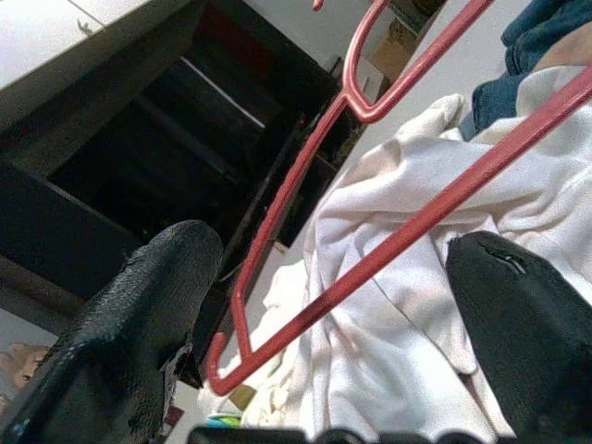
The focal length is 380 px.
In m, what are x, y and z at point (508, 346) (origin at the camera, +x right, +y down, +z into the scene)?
(0.042, 0.025, 0.074)

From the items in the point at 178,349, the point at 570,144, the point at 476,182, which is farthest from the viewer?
the point at 570,144

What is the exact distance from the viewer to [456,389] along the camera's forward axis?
153 mm

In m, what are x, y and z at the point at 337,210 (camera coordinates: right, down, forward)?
(0.021, -0.006, 0.208)

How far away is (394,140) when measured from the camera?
0.632ft

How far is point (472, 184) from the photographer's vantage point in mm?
109

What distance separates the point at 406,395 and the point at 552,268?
0.395 feet

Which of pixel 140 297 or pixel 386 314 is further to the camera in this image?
pixel 386 314

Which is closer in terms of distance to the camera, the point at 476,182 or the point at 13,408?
the point at 13,408

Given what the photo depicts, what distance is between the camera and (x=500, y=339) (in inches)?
3.01

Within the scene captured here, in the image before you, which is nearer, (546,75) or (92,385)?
(92,385)

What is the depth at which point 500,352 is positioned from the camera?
0.076 metres

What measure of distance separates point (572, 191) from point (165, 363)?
20.2cm

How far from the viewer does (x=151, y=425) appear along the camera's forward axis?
68 mm

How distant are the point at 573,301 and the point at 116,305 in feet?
0.260

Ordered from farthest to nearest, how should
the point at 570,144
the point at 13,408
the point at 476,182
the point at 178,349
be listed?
the point at 570,144
the point at 476,182
the point at 178,349
the point at 13,408

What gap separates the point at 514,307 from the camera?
0.072 metres

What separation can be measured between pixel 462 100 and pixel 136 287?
450 millimetres

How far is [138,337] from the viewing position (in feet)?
0.202

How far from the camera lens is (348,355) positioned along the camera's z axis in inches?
7.67

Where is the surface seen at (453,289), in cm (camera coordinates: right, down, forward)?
(4.1, 1.9, 9.9)

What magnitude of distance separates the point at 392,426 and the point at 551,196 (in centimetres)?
14.2

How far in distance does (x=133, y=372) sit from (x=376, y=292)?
15.3cm
